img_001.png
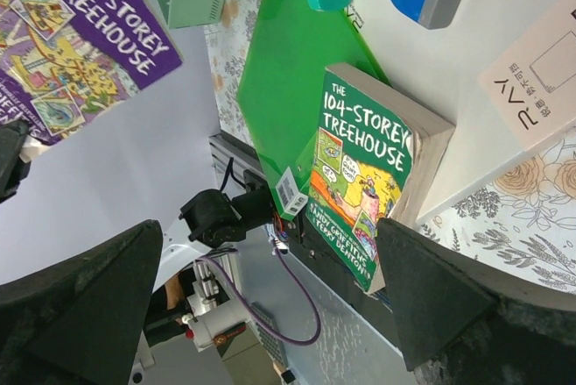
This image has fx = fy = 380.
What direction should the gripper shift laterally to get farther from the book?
Left

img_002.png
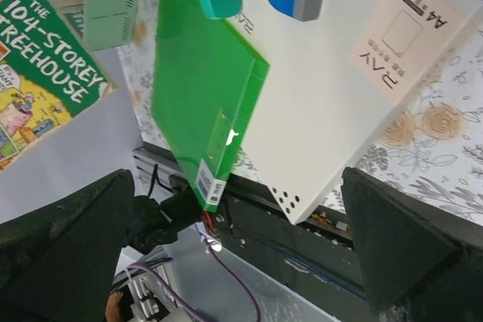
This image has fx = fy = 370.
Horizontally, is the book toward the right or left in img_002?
Left

